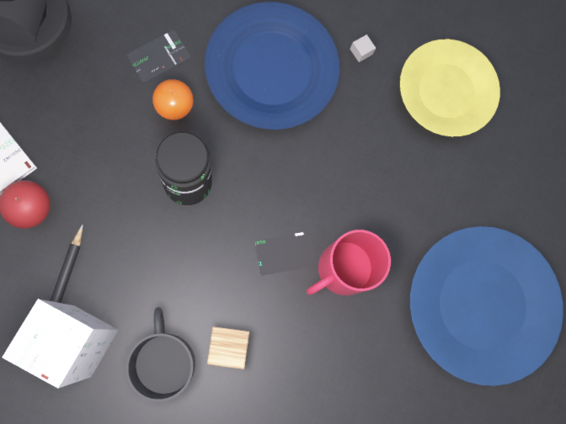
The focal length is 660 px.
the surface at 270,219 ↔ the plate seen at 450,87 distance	36 centimetres.
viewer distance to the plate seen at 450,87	106 centimetres.
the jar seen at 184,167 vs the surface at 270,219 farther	The surface at 270,219.
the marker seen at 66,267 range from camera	95 centimetres.
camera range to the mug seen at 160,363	94 centimetres.
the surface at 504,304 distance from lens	101 centimetres.
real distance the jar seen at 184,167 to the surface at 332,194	27 centimetres.
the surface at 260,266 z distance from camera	99 centimetres.
